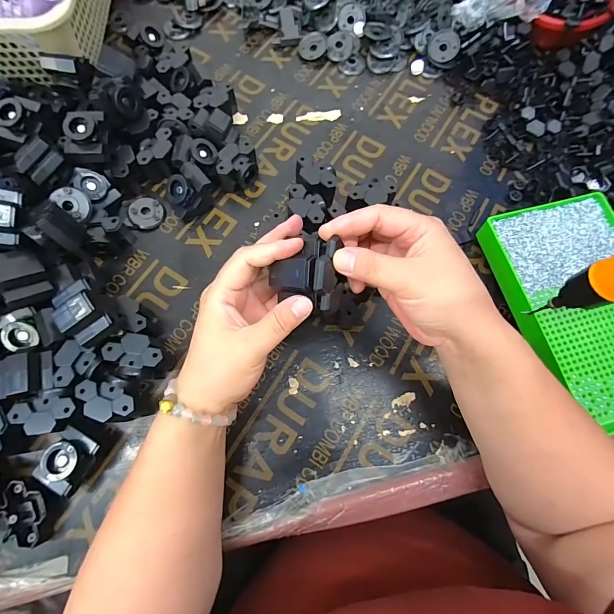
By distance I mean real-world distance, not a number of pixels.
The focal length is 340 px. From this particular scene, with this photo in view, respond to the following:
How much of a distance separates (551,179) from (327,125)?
0.30 m

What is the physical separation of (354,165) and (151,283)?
29.6cm

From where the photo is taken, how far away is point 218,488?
0.29 metres

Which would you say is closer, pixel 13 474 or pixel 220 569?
pixel 220 569

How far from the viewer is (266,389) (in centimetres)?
36.4

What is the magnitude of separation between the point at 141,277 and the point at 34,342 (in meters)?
0.12

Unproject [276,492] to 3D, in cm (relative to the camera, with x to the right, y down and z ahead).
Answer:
(-3.0, 18.1, 33.5)

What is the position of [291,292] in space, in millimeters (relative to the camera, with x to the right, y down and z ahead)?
(-12, -11, 271)

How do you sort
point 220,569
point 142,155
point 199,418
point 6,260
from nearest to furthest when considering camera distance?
point 199,418 < point 220,569 < point 6,260 < point 142,155

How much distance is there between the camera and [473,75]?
490 mm

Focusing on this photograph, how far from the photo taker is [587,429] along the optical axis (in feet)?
0.87

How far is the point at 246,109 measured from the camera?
1.572 feet

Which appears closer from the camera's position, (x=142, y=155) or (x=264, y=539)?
(x=264, y=539)

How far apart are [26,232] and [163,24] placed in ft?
1.33

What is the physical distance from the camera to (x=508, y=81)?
480mm

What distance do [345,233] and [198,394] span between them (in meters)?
0.16

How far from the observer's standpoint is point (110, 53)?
41.4cm

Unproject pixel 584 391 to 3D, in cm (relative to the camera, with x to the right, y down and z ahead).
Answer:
(29.3, 8.8, 36.0)

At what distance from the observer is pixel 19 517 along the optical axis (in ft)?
1.02

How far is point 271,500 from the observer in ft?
1.09

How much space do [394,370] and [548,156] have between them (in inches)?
14.39

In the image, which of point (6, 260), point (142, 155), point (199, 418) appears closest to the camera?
point (199, 418)

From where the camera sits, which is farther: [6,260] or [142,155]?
[142,155]
